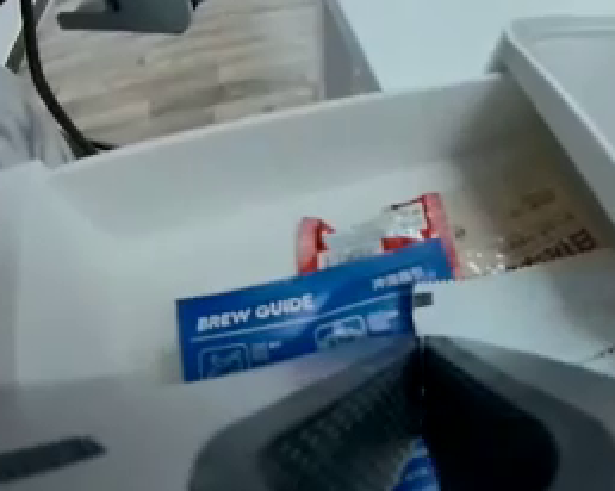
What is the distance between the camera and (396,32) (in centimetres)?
23.0

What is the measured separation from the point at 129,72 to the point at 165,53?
15.8cm

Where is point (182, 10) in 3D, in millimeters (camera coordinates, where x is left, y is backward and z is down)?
(47, -109, -75)

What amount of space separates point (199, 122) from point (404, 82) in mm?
1113

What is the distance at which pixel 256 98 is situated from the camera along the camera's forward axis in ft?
4.005

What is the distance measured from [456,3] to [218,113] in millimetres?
1080

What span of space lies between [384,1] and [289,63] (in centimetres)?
114.6

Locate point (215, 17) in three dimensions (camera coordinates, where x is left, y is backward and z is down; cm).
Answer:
(45.6, -141.2, -95.0)

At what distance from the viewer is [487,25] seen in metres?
0.232

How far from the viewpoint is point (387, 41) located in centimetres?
22.6

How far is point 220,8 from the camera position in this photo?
143.7 centimetres

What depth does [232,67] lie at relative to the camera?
1284mm

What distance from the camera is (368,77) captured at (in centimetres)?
22.3

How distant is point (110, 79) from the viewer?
4.321 feet

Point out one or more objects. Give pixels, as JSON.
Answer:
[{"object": "blue packet", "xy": [294, 318]}, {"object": "red packet", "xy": [377, 234]}]
